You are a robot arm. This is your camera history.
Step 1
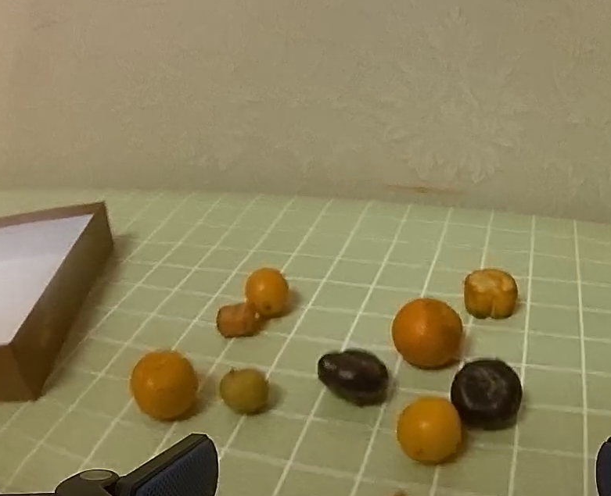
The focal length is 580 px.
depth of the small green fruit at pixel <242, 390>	32.3 cm.
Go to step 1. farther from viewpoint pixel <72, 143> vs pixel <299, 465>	Pixel <72, 143>.
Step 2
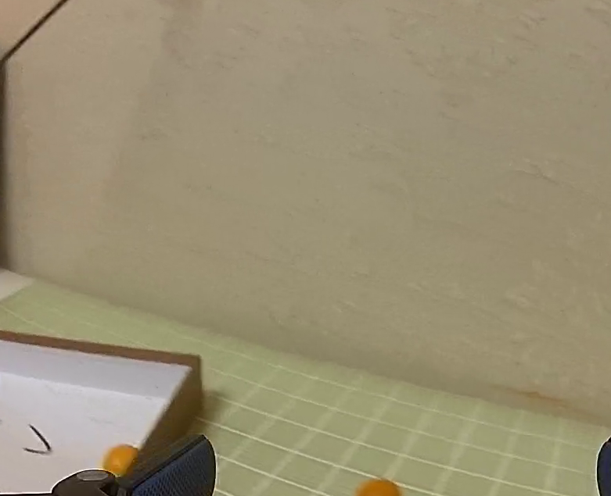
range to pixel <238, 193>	61.3 cm.
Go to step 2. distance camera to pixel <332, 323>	59.1 cm.
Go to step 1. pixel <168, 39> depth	58.6 cm.
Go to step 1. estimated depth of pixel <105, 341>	40.9 cm.
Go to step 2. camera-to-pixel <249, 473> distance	40.7 cm.
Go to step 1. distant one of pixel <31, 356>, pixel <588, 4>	Pixel <588, 4>.
